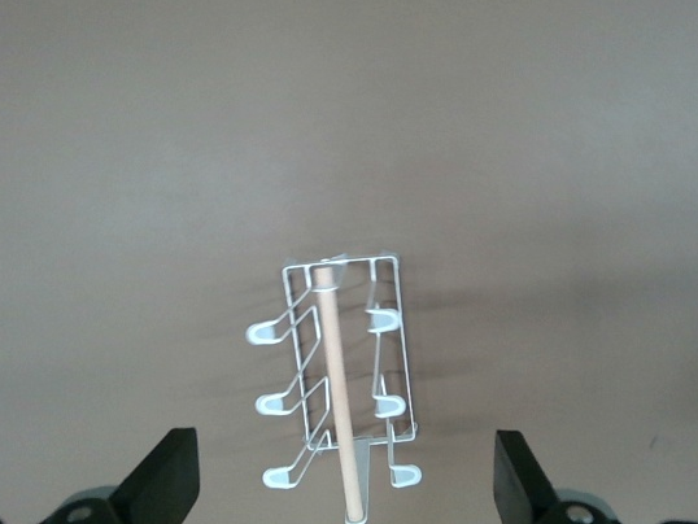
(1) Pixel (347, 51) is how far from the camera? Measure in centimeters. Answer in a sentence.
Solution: The range from the camera to pixel (347, 51) is 56.9cm.
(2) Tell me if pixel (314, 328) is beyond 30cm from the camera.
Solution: yes
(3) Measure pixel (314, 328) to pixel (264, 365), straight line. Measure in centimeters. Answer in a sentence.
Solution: From pixel (314, 328) to pixel (264, 365) it is 7.7cm.
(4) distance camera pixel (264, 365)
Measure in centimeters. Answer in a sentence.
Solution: Along the camera's viewing axis, pixel (264, 365) is 61.8cm out.
